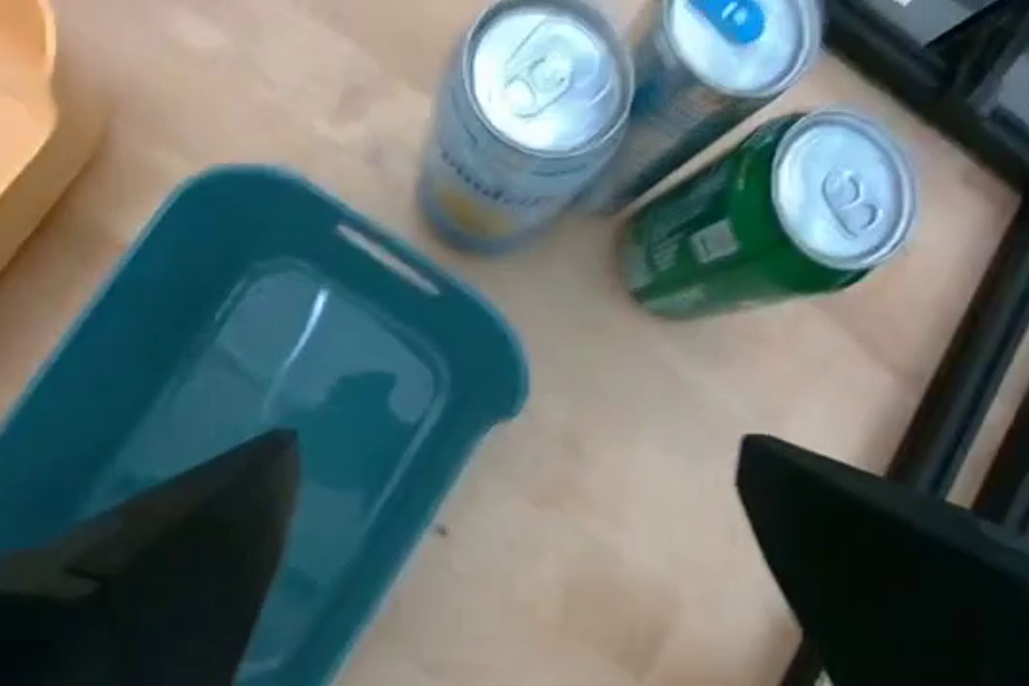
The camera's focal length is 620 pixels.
Which way, left or right in the camera's view, would the green soda can at column 788, row 221 move if kicked on the side turned toward the blue-bodied can at column 534, row 91?
[A] right [B] left
A
Viewing this photo upside down, on which side of the green soda can at column 788, row 221 does the blue-bodied can at column 534, row 91 appear: right or left?
[A] right [B] left
A
If objects in the photo were listed from top to bottom, which of the green soda can at column 788, row 221 or the blue-bodied can at column 534, row 91 would come later?
[A] the green soda can [B] the blue-bodied can
A
